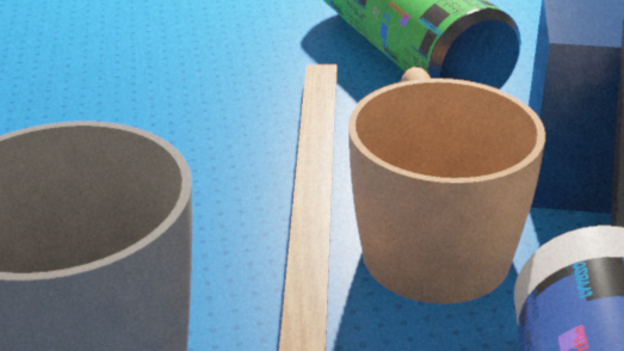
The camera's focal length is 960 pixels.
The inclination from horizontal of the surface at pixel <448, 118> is 86 degrees.
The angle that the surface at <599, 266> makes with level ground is 13 degrees.
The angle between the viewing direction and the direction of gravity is 55 degrees.
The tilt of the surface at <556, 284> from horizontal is 43 degrees.
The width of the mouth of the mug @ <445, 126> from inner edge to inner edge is 6.6cm.
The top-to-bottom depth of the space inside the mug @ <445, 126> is 5.6cm.
